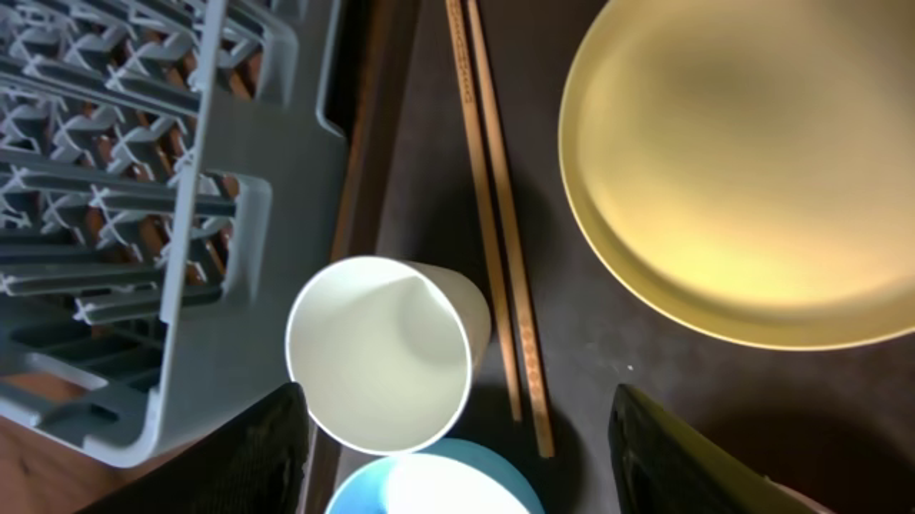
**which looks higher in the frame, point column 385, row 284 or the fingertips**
point column 385, row 284

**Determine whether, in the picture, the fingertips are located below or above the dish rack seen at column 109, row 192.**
below

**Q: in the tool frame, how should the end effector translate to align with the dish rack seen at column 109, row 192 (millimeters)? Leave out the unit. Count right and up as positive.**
(-153, +12)

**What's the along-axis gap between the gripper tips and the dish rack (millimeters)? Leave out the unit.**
124

